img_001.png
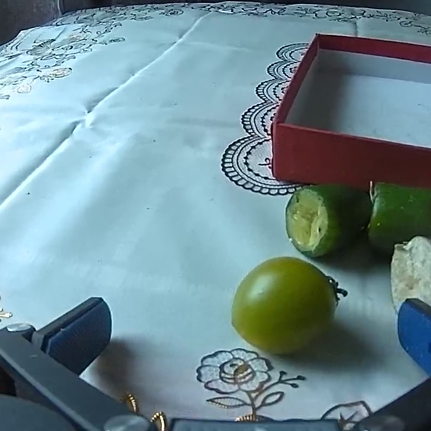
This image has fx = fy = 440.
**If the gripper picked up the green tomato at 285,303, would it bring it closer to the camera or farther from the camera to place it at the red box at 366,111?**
farther

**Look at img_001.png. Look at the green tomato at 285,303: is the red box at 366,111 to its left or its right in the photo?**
right

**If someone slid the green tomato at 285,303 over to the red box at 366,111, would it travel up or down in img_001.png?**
up

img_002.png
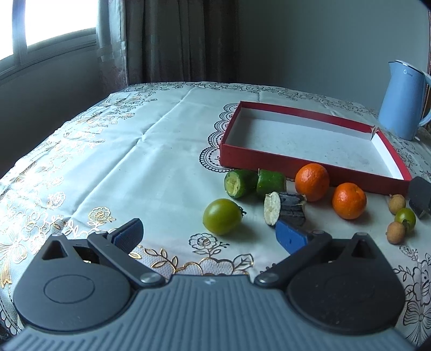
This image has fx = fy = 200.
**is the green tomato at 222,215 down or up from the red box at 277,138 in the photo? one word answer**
down

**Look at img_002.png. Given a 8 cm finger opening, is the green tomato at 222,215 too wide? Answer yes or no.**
no

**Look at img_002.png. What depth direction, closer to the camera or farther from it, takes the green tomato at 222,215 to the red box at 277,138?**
farther

